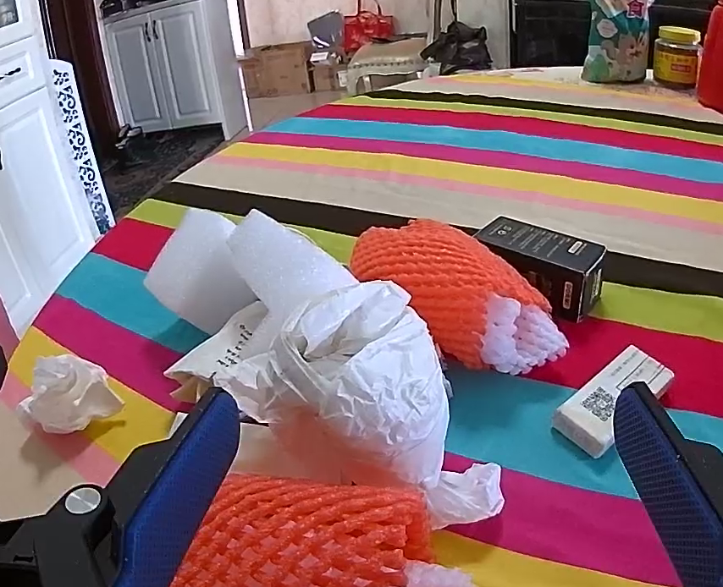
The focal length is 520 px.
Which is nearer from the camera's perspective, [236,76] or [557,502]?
[557,502]

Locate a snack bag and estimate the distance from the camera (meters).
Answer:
[616, 14], 0.691 meters

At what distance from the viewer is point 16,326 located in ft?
5.276

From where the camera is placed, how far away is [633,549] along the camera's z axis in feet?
0.613

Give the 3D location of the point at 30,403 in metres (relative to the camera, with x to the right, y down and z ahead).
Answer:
(-0.204, 0.069, 0.268)

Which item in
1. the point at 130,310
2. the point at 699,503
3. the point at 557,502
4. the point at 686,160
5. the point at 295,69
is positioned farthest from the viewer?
the point at 295,69

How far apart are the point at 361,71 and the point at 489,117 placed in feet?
7.587

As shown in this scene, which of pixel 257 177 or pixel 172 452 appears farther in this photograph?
pixel 257 177

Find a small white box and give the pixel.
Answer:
(612, 400)

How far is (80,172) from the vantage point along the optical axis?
1.996 meters

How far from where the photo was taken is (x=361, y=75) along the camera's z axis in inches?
109.81

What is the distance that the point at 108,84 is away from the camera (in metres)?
3.024

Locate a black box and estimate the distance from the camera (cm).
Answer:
(544, 264), 31.0 cm

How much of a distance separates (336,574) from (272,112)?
12.627 feet

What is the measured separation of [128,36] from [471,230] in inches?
133.21

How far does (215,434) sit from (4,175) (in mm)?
1928

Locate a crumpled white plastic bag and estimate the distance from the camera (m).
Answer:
(367,375), 0.176 m

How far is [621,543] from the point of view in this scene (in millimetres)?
191

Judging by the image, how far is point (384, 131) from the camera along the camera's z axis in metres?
0.657

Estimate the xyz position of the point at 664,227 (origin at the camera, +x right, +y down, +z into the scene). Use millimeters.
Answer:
(257, -54, 390)

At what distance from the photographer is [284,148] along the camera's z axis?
0.649m
